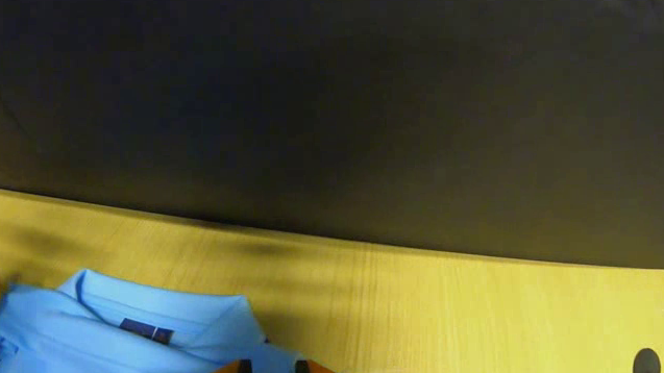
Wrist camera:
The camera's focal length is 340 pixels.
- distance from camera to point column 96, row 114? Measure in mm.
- approx. 158 millimetres
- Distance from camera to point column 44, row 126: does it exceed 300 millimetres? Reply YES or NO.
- NO
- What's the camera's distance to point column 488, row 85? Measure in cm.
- approx. 13 centimetres
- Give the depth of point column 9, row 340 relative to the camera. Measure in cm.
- approx. 13 centimetres
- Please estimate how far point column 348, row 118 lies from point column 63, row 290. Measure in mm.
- approx. 248 millimetres
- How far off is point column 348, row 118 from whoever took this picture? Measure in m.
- approx. 0.16 metres
